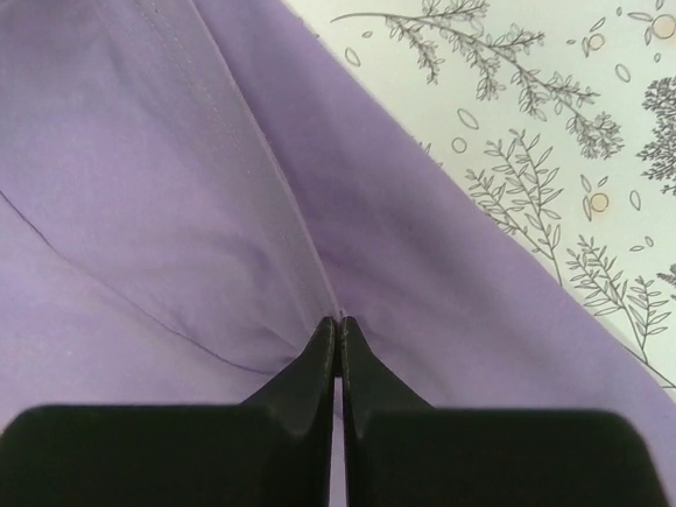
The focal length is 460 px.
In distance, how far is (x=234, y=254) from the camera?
0.20m

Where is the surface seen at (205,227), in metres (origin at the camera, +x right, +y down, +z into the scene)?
(-0.057, -0.011, 0.197)

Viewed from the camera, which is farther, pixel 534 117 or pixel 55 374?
pixel 55 374

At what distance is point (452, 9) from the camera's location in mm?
191

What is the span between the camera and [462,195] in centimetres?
19.3

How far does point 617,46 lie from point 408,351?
5.89 inches

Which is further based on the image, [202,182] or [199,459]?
[202,182]

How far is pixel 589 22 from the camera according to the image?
18.4 centimetres

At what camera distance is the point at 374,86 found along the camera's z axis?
0.646ft

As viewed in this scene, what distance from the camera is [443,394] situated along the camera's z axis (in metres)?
0.19

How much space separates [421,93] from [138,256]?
0.460 feet

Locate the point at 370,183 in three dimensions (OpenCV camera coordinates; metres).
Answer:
(0.013, -0.029, 0.192)

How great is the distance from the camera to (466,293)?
0.19 metres

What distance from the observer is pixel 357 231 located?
0.633ft

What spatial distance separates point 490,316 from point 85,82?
20.2 centimetres

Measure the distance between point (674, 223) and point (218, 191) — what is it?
189 millimetres

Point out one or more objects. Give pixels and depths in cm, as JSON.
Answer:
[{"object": "lavender t-shirt", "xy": [145, 194], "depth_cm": 20.1}]

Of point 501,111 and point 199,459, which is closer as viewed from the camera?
point 199,459
